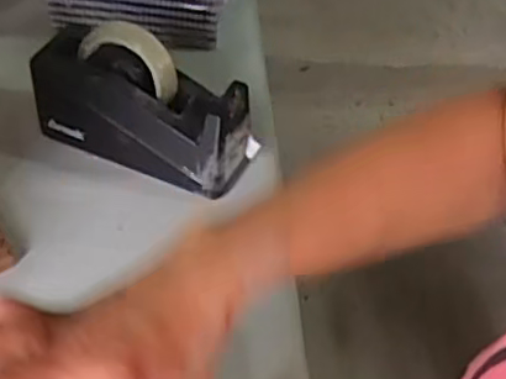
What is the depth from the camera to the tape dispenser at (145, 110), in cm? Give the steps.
Opposite edges: (30, 59), (259, 148)
Physical span across the line of sight ≈ 22.7 cm
Apparent span = √((259 − 30)² + (148 − 59)²) = 246 px
Focal length ≈ 720 px
Depth = focal length × physical span ÷ apparent span = 720 × 22.7 ÷ 246 = 66.4 cm
